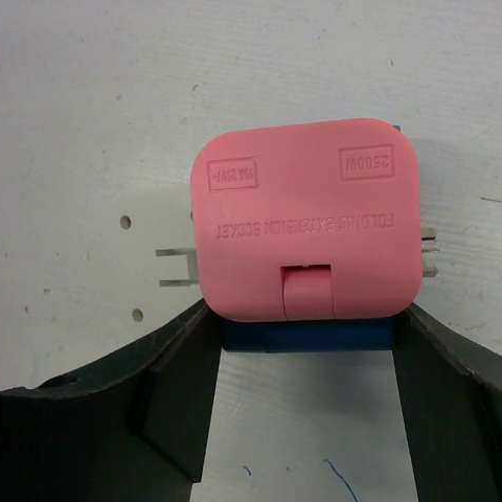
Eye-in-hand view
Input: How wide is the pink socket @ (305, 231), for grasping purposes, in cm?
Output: It's about 6.2 cm across.
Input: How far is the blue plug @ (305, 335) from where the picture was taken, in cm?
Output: I'd say 13.4 cm.
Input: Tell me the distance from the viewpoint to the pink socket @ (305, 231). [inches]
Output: Around 4.4 in.
